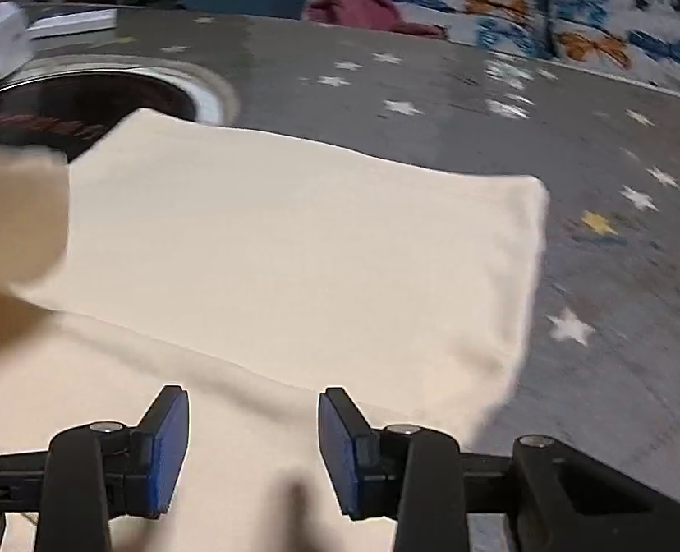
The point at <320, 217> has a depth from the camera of 32.3 cm.
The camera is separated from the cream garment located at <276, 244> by 30.1 cm.
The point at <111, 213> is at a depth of 31.5 cm.
